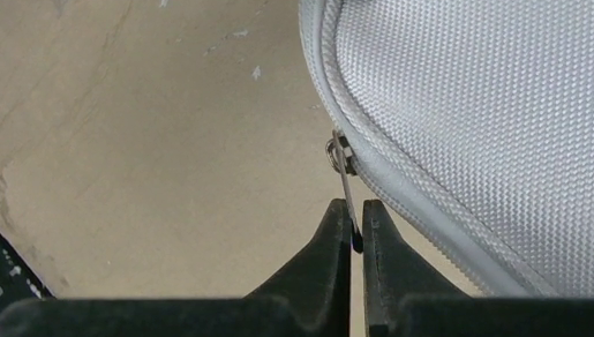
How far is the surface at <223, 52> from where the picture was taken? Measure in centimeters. 26.8 cm
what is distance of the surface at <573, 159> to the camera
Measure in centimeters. 11.5 cm
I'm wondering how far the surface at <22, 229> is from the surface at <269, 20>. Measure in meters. 0.253 m
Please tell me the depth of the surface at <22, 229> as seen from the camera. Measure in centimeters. 38.4 cm
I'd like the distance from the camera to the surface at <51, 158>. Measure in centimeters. 35.4 cm
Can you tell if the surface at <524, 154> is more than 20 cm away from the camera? nope
